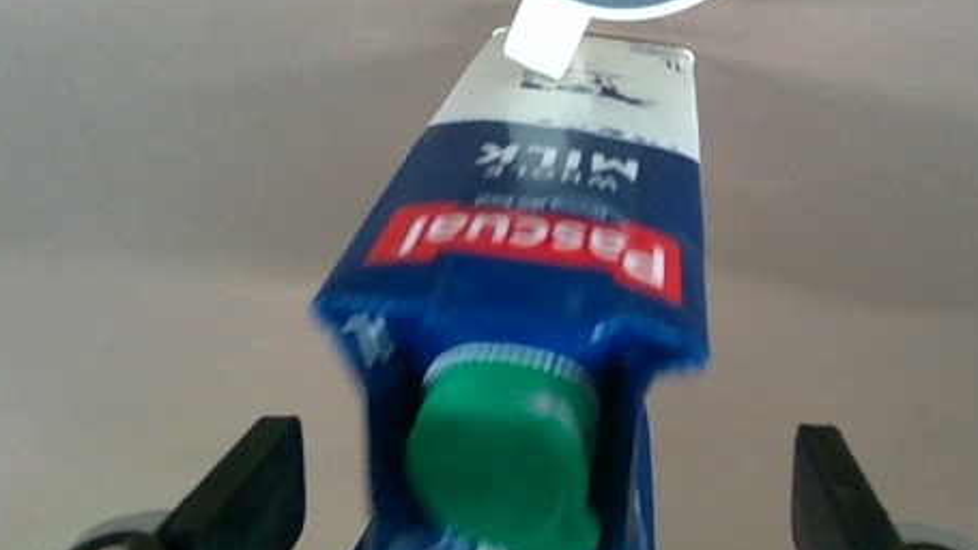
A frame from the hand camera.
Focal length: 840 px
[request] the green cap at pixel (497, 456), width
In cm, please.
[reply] Edge to edge, the green cap at pixel (497, 456) spans 3.0 cm.
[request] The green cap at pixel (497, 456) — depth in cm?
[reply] Measured from the camera, the green cap at pixel (497, 456) is 13.3 cm away.
